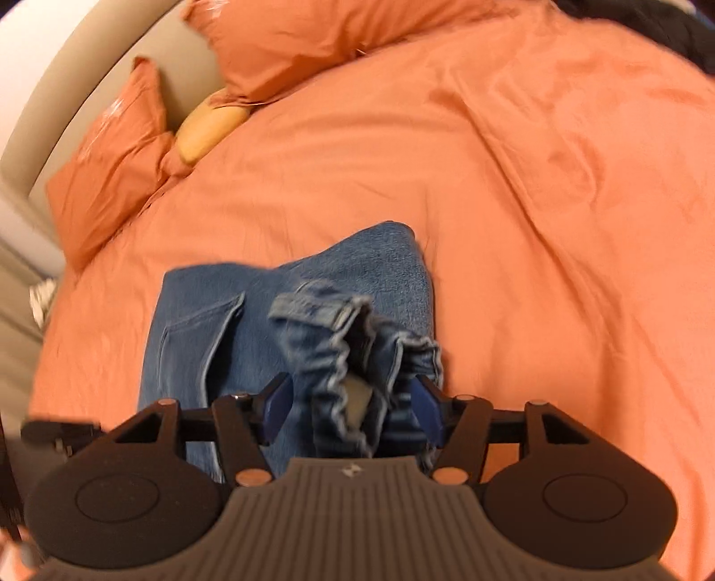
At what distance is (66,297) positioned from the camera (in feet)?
2.736

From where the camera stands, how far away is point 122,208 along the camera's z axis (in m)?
0.707

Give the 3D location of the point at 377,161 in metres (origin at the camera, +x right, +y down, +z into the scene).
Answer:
(0.026, -0.154, 0.346)

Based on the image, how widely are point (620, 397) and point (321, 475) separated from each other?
190mm

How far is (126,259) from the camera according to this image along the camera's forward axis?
2.037ft

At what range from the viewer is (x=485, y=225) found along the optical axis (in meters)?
0.248

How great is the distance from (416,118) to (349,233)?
17.9cm

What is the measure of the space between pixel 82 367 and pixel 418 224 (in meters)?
0.709

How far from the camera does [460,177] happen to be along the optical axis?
28.2cm

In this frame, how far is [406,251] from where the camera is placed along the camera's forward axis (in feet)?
0.768

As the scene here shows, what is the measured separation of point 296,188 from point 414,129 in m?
0.160

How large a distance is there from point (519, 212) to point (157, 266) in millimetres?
538

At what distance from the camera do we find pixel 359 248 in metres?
0.246

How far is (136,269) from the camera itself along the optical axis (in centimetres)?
55.3

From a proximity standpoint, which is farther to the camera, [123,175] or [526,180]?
[123,175]

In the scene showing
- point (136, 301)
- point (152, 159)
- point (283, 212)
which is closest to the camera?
point (283, 212)

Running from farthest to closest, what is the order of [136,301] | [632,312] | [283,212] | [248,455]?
[136,301] > [283,212] > [632,312] > [248,455]

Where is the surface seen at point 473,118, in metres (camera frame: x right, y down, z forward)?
(0.123, -0.189, 0.291)

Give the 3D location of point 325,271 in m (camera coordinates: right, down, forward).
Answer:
(-0.021, -0.021, 0.243)

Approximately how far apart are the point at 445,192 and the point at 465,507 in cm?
28.0

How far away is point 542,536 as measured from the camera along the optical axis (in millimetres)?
37

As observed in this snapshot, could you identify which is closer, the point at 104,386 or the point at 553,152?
the point at 553,152

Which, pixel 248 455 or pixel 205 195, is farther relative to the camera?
pixel 205 195
